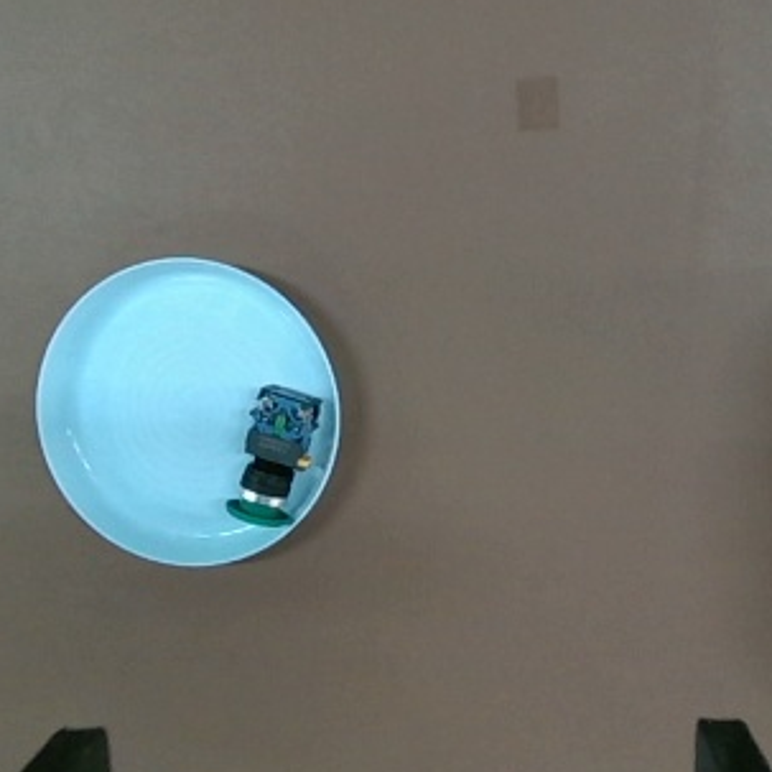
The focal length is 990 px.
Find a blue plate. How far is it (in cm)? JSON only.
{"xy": [161, 357], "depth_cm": 60.1}
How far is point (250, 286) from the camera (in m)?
0.58
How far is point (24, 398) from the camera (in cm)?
61.3
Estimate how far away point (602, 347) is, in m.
0.58
